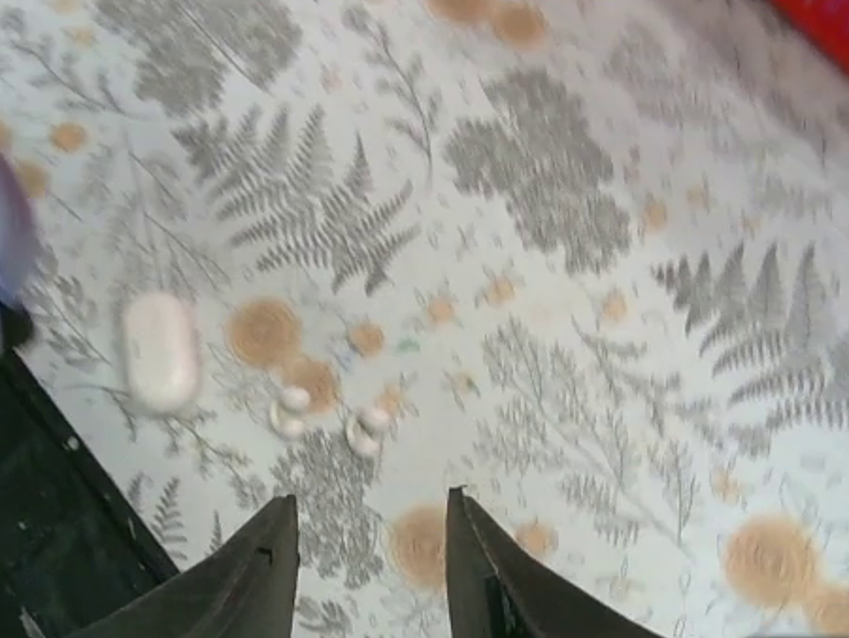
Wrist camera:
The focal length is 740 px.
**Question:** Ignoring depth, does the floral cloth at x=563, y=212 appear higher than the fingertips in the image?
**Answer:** Yes.

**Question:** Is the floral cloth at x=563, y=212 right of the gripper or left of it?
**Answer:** Right.

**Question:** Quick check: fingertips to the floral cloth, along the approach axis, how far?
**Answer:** 10.8 inches.

